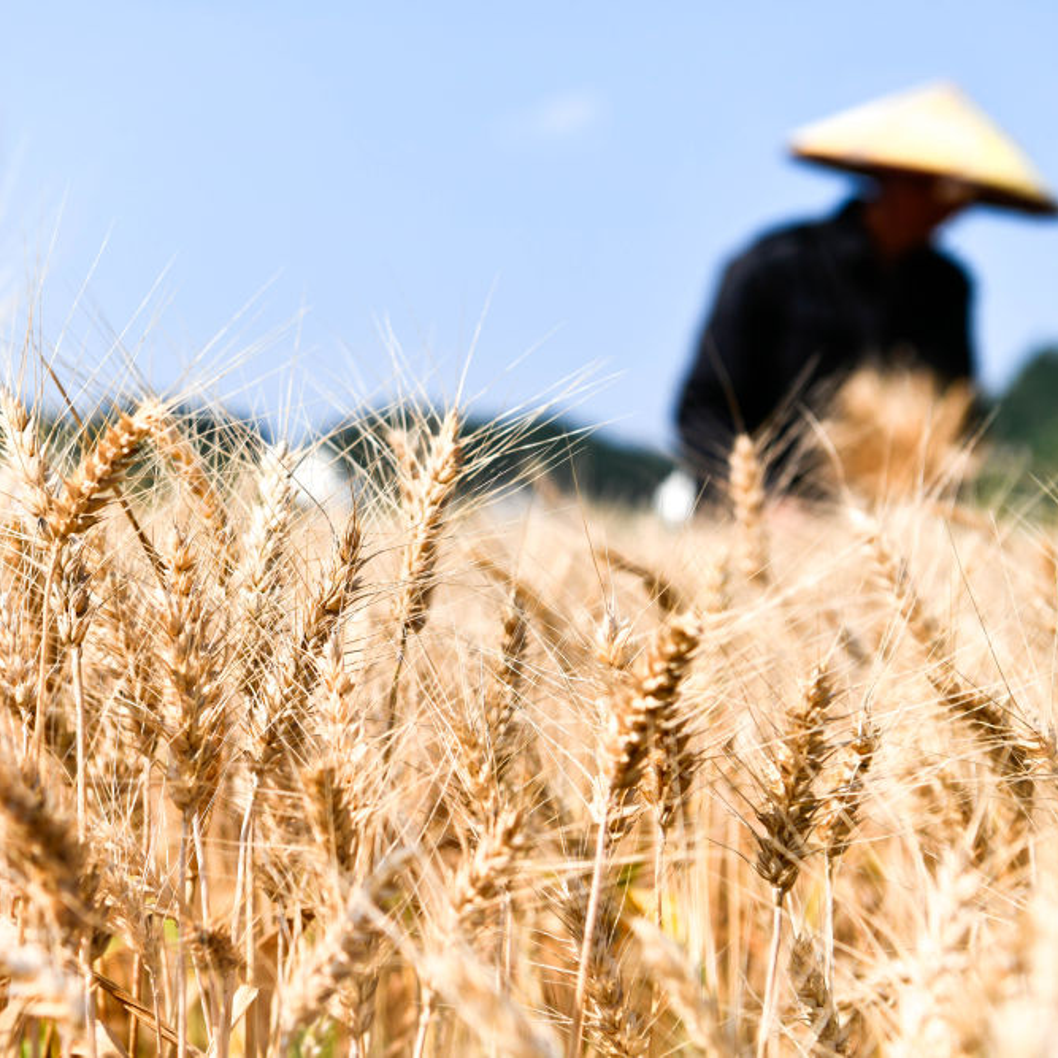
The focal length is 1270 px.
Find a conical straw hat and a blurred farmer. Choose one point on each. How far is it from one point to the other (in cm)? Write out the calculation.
Conical straw hat: pixel (930, 146), depth ≈ 186.2 cm
Blurred farmer: pixel (854, 272), depth ≈ 176.4 cm
Difference across the image ≈ 25.0 cm
Depth difference = 186.2 − 176.4 = 9.8 cm
Total distance = √(difference across the image² + depth difference²) = √(25.0² + 9.8²) = 26.9 cm
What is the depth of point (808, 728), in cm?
66.5
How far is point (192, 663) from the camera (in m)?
0.668
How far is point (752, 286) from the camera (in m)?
1.680
